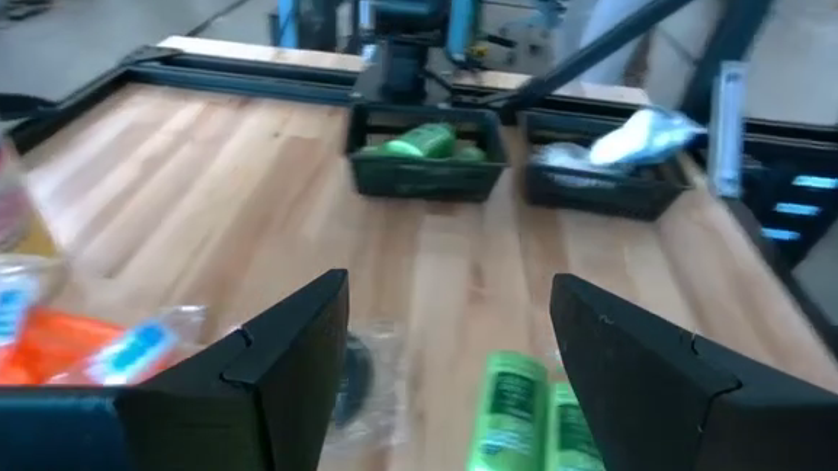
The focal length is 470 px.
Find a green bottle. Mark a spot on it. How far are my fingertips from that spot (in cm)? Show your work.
Where the fingertips would meet: at (451, 301), depth: about 11.0 cm
Green bottle: at (507, 449), depth: about 25.4 cm
Forward = object depth - fingertip depth = 25.4 - 11.0 = 14.4 cm
Right of the fingertips: about 4.4 cm
Down from the fingertips: about 10.6 cm
Straight-line distance = sqrt(forward^2 + right^2 + down^2) = sqrt(14.4^2 + 4.4^2 + 10.6^2) = 18.4 cm
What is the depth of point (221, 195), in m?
0.45
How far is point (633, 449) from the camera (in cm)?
7.5
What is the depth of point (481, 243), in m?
0.42
